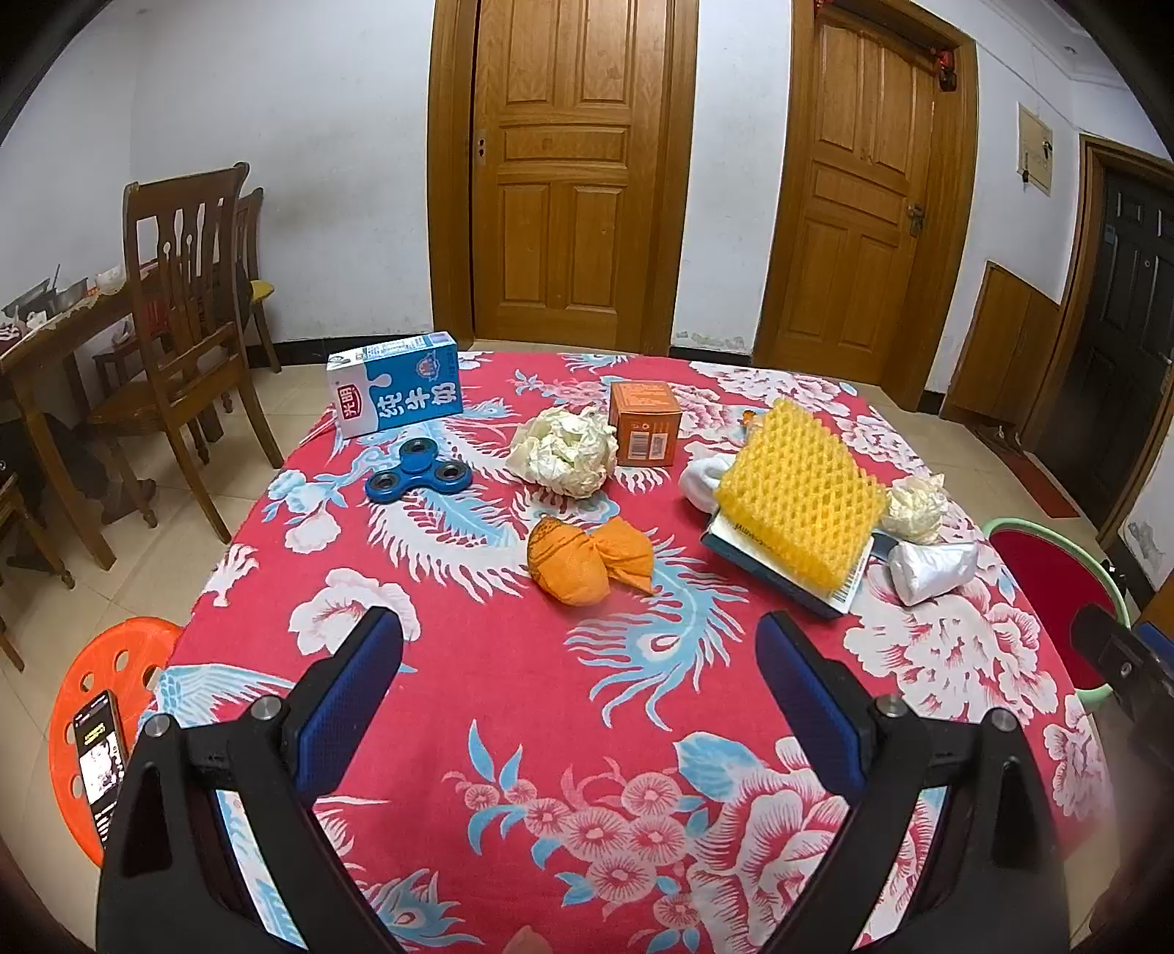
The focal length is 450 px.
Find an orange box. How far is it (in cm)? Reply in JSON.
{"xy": [646, 412], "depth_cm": 29.5}
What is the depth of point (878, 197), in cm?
141.7
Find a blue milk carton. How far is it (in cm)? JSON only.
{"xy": [401, 382], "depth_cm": 33.6}
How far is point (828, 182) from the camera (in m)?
1.417
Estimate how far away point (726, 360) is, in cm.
177.8
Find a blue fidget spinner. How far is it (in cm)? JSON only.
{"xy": [417, 468], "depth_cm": 29.0}
